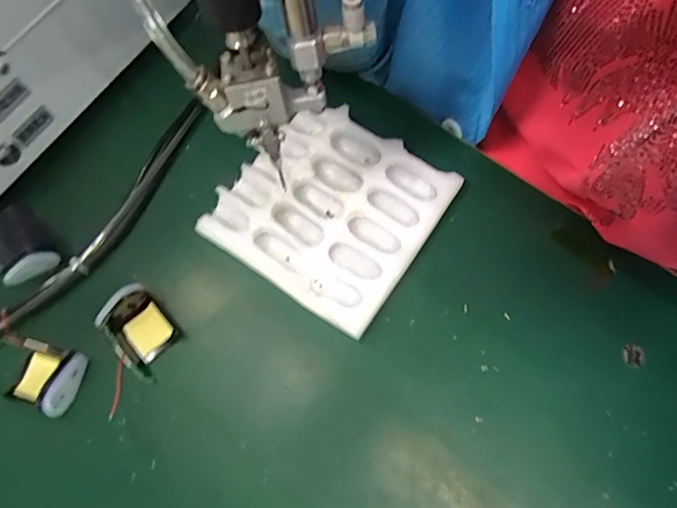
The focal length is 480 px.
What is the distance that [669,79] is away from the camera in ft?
0.771

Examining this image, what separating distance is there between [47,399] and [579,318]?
0.329 m

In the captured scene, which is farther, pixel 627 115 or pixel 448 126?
pixel 448 126

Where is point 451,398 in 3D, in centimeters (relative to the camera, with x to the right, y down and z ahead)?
(7.0, 9.0, 28.7)

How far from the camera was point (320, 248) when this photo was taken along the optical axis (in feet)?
1.041

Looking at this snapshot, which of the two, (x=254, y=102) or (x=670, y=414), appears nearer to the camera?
(x=254, y=102)

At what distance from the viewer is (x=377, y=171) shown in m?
0.326

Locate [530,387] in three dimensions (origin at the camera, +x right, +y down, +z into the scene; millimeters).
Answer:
(119, 83, 284)

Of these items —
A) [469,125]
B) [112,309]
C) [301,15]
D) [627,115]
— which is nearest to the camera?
[301,15]

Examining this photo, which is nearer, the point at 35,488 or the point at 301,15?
the point at 301,15

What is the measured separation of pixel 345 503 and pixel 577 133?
0.273 metres

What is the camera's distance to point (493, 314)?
30.3 cm

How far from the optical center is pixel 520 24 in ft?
0.812

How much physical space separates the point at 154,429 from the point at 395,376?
0.503 ft

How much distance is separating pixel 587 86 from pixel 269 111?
19.5 centimetres

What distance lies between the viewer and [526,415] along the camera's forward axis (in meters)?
0.279

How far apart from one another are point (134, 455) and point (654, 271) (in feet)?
1.151

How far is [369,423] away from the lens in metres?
0.289

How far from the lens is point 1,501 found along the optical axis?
278mm

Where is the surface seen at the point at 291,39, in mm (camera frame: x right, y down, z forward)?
(-18, -87, 201)

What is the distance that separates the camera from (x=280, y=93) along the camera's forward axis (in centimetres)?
21.3

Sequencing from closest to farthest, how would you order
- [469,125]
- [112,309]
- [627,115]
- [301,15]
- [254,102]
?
1. [301,15]
2. [254,102]
3. [627,115]
4. [112,309]
5. [469,125]

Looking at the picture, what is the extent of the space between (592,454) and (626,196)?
15.1cm
